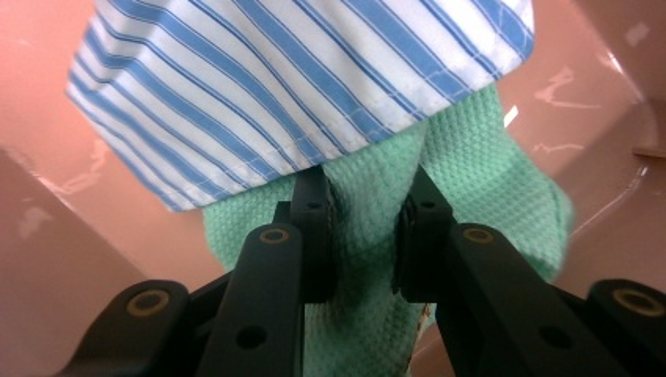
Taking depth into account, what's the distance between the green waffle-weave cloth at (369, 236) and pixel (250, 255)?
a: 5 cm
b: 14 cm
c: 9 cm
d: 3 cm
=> d
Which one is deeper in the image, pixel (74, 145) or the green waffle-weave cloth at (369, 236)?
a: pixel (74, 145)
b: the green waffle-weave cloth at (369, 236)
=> a
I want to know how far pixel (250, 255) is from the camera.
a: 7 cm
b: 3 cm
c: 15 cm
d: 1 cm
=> a
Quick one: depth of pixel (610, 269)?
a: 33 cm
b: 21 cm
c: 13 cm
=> c
